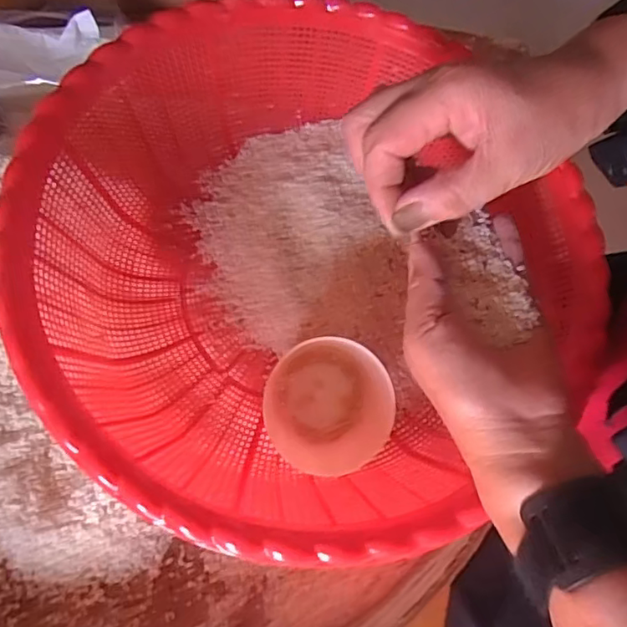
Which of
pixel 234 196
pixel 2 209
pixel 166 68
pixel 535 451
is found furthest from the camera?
pixel 234 196

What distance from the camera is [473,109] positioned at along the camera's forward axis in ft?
0.778

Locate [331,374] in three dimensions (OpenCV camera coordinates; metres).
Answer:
(0.013, 0.042, 0.402)

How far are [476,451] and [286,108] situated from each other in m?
0.316

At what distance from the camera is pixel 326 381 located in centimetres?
40.1

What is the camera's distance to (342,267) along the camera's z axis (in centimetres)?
41.4

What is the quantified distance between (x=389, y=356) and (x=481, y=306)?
0.368 feet

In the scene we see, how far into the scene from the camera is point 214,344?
1.355ft

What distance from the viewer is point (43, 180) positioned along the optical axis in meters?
0.329

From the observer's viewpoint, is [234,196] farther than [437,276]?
Yes

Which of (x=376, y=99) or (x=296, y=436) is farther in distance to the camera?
(x=296, y=436)

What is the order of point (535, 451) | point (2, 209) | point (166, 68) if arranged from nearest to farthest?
point (535, 451) < point (2, 209) < point (166, 68)

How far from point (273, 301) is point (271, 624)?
0.205 metres

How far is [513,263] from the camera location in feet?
1.057

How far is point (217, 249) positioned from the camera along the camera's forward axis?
0.429m

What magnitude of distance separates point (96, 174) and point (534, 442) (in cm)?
31.2

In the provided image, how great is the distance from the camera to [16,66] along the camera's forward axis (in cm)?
54.5

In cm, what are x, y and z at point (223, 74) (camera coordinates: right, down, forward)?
(-6.8, -18.3, 41.3)

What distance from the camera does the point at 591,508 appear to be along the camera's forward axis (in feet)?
0.792

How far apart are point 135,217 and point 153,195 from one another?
2.3 cm

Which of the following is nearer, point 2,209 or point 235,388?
point 2,209

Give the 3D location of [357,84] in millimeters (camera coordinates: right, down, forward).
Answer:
(36, -188, 438)

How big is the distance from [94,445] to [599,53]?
312mm
